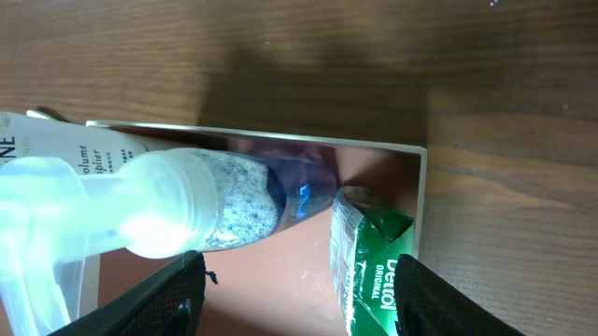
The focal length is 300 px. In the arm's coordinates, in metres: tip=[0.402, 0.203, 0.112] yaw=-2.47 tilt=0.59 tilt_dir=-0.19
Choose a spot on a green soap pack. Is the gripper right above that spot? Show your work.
Green soap pack: pixel (372, 228)
Going straight down, the gripper lands at: (339, 242)
Error right in the image ≈ 0.018 m
Error up in the image ≈ 0.011 m
Image right, in the arm's axes = (cos(yaw), sin(yaw)) = (cos(-2.47), sin(-2.47)) = (-0.783, -0.622)
Image up, in the arm's axes = (-sin(yaw), cos(yaw)) = (0.622, -0.783)
Move = error right × image right + error up × image up = 0.018 × (-0.783, -0.622) + 0.011 × (0.622, -0.783) = (-0.007, -0.020) m
Goal = tip + move = (0.402, 0.203) + (-0.007, -0.020) = (0.395, 0.183) m
Distance to move = √((-0.007)² + (-0.020)²) = 0.021 m
Lined up (within 0.02 m)? 0.021 ≥ 0.02, so no
